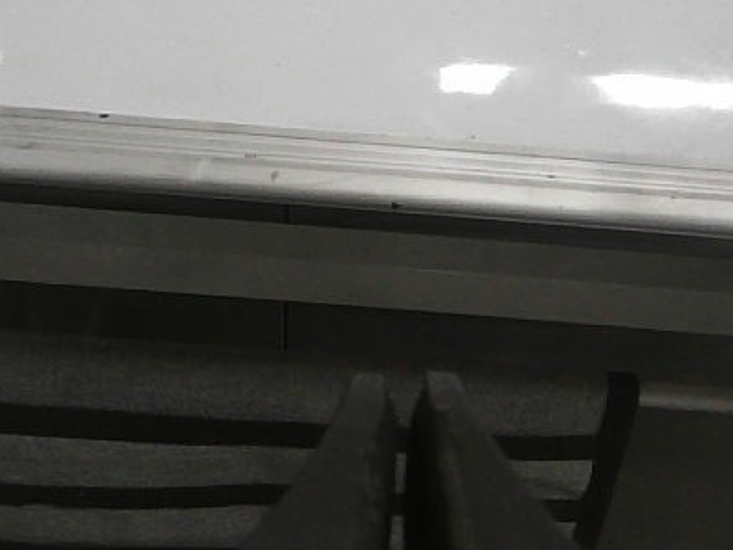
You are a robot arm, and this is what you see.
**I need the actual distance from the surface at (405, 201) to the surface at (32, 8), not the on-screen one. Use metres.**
0.117 m

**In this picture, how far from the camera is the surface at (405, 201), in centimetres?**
25.7 cm

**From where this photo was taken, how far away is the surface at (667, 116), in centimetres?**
25.2 cm

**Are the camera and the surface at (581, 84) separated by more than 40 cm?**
no

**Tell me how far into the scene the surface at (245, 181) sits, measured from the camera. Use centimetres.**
25.5 cm

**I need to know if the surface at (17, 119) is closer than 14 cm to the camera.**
no

